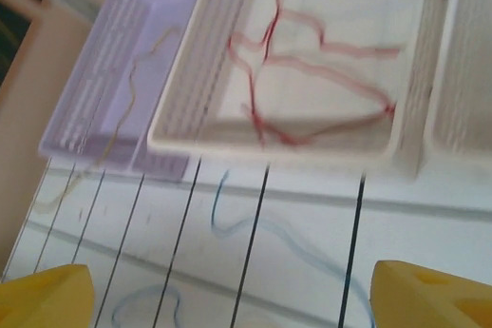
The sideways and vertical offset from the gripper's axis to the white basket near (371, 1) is 5.9 inches right and 1.3 inches up.
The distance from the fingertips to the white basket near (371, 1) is 14.7 inches.
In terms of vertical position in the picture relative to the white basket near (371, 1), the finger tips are further down.
